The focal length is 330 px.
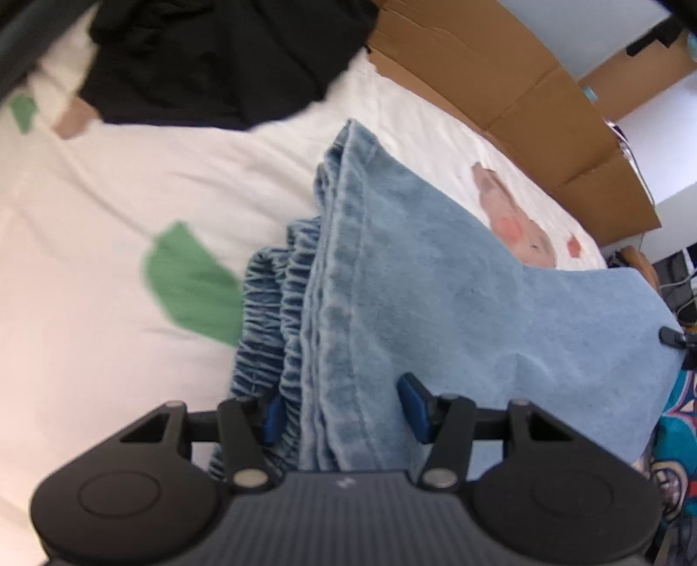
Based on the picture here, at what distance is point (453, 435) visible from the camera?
0.07 metres

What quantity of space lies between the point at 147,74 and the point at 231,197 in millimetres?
126

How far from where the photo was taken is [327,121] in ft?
0.82

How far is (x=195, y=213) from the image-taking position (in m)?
0.16

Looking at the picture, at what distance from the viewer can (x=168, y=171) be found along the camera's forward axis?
16.1 centimetres

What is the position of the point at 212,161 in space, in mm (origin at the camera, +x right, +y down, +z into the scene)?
(-86, -86, 179)

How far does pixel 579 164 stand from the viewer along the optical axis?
48.0 centimetres

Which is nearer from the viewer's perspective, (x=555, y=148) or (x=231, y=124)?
(x=231, y=124)

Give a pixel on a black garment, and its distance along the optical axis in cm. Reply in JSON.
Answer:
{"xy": [209, 57], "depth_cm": 16.9}

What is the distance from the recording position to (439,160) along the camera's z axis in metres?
0.33

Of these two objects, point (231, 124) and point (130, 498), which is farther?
point (231, 124)

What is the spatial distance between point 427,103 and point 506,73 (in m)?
0.21

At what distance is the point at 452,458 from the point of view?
63 millimetres

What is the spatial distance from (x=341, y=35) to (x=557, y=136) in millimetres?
486

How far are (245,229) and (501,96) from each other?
55.8 cm

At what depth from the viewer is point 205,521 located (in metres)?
0.04

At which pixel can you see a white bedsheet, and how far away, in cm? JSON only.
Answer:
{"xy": [87, 305], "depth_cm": 11.9}

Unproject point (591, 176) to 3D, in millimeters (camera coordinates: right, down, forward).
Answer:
(502, -244, 477)

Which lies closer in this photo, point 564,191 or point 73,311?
point 73,311
